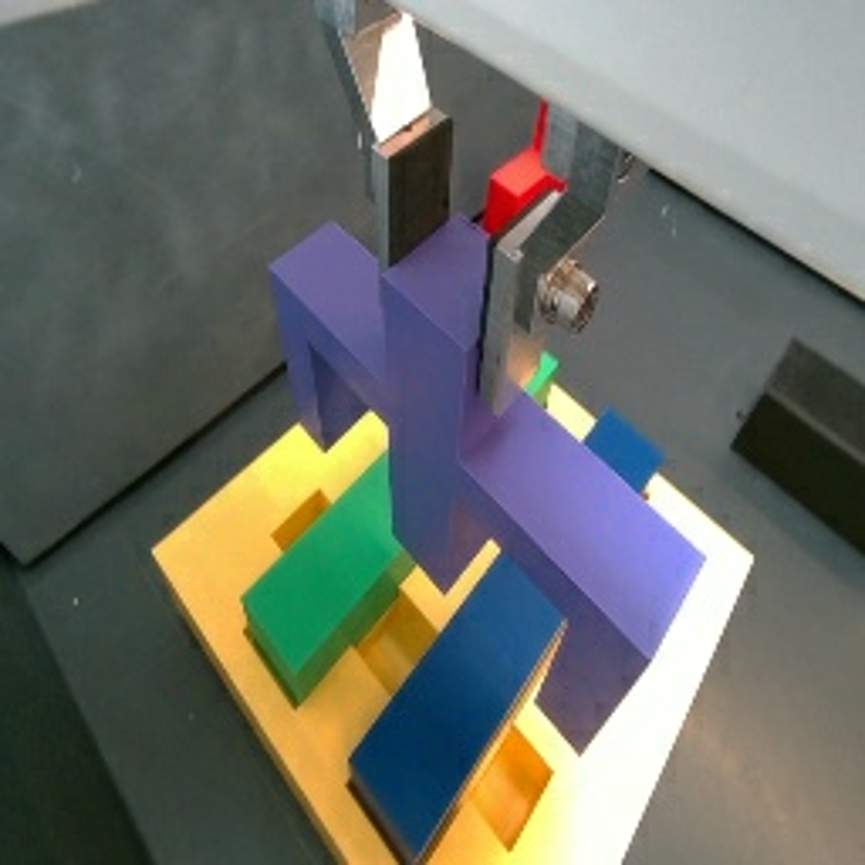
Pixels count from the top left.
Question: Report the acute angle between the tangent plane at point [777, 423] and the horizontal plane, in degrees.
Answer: 89°.

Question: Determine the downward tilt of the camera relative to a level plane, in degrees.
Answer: 49°.

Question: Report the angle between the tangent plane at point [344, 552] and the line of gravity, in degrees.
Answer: 87°.

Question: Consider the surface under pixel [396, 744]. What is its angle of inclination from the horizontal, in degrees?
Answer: 3°.

